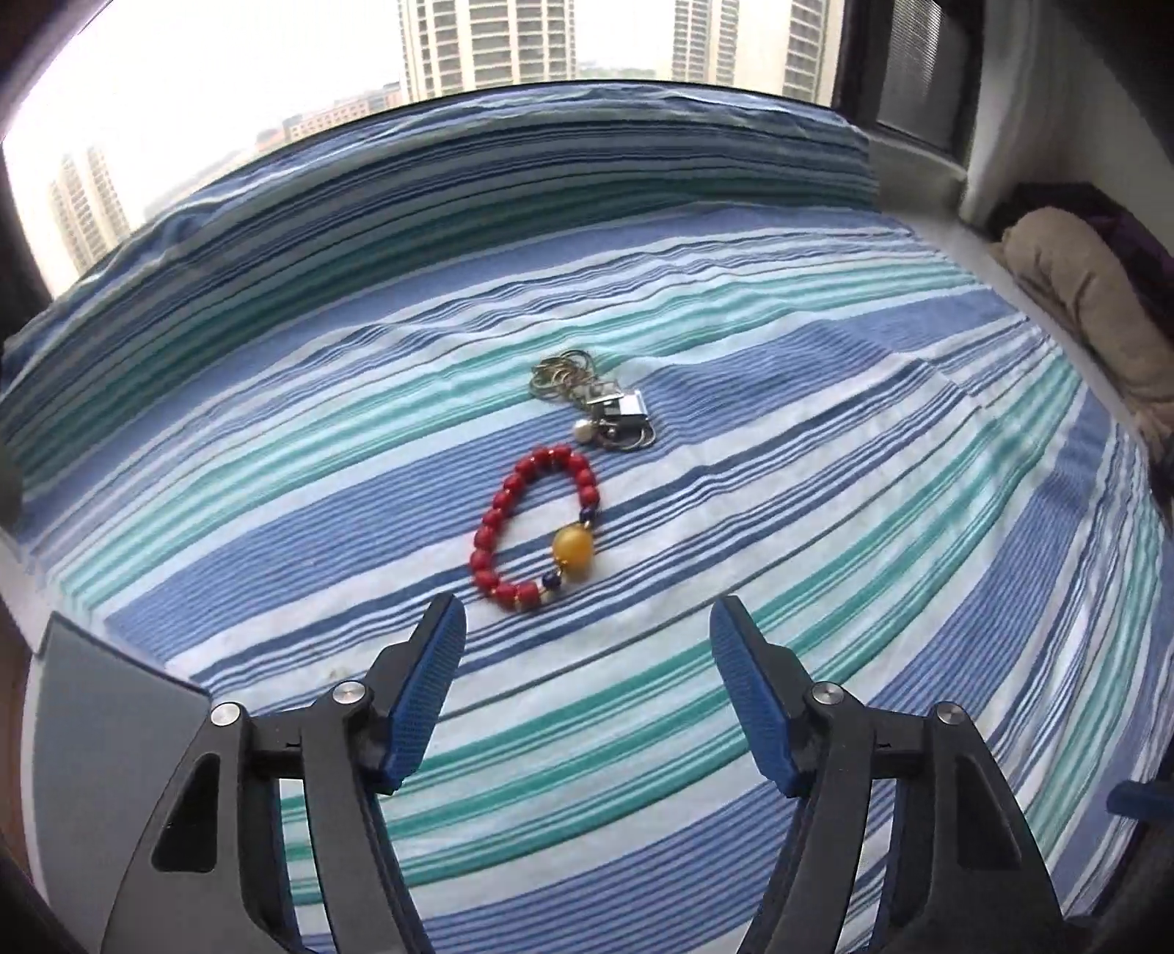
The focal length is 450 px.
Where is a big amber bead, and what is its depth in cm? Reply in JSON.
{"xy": [572, 548], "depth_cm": 18.1}
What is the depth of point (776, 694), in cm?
7.4
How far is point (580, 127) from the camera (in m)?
0.322
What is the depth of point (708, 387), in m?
0.242
